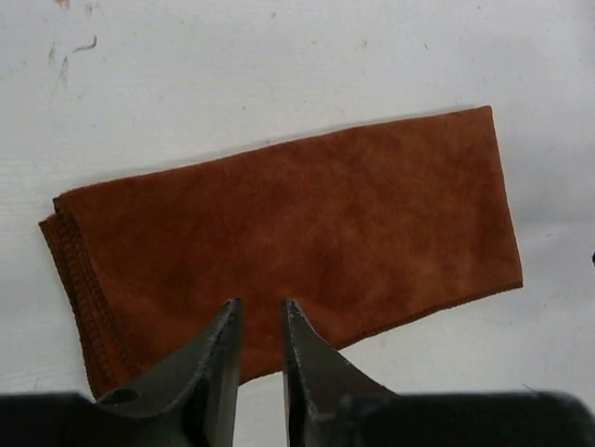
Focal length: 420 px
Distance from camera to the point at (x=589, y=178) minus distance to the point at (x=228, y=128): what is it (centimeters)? 14.4 cm
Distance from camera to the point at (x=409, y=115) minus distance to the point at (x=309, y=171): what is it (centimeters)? 5.6 cm
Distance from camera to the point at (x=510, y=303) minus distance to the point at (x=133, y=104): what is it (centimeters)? 12.0 cm
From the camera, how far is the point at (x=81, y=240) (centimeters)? 24.0 cm
